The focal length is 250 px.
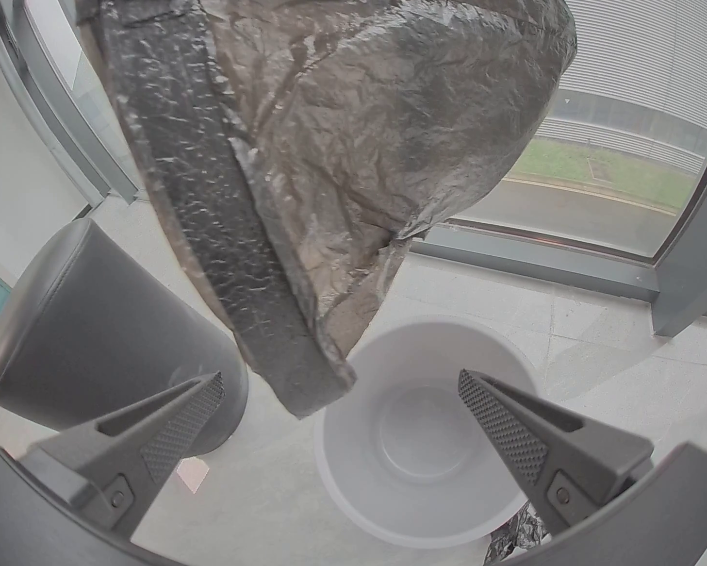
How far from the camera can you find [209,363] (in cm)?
41.2

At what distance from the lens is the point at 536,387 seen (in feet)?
0.682

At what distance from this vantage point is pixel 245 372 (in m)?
0.525

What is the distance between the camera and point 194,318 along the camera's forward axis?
1.376 ft
